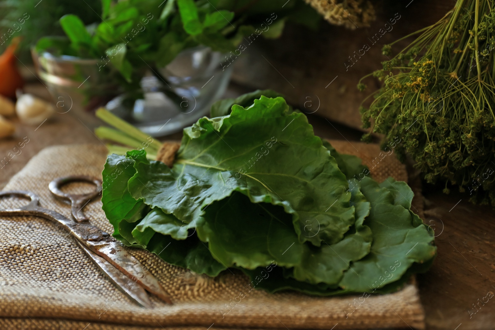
Is the scissors blade located at (131, 268) nearer the camera than the garlic bulb located at (32, 109) is? (yes/no)
=> Yes.
How far off is the scissors handle ring located at (75, 197) from whoever took this picture? I need it in m.
=> Approx. 0.477m.
Let me check the distance from the green herb stem located at (126, 128) to the bundle of leaves located at (268, 206). I need it in m.
=> Approx. 0.222m.
distance from camera to the bundle of leaves located at (268, 206)? I need it in m.
=> Approx. 0.398m.
